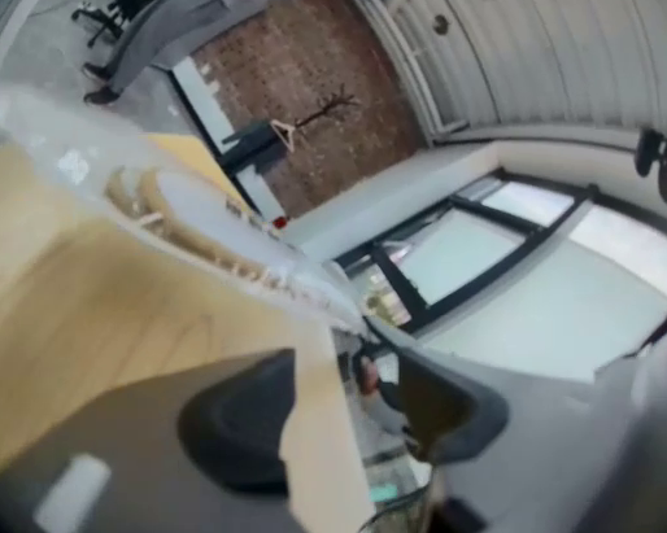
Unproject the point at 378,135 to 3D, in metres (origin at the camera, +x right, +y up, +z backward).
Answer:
(0.575, 1.736, -2.225)

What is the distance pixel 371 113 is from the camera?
6.813ft

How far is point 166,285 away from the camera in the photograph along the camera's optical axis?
6.75 inches

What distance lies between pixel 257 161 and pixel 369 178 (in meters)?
1.459

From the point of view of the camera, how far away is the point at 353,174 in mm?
2438

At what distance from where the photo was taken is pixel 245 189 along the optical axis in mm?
2314

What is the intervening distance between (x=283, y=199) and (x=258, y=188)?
0.346 metres

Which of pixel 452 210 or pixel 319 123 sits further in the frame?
pixel 319 123

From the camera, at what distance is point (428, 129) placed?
2.047 metres

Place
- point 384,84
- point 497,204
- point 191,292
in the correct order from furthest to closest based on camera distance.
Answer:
point 384,84, point 497,204, point 191,292

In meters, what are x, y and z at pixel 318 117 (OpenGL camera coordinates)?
(-0.190, 1.661, -1.843)

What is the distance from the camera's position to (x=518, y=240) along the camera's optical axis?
0.929 meters

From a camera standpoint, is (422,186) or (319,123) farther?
(319,123)

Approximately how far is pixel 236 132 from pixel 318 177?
3.659ft

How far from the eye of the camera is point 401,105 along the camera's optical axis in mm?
2050

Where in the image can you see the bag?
(86,166)

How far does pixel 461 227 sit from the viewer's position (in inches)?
54.25

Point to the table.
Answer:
(47,296)

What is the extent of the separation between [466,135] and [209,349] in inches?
111.41
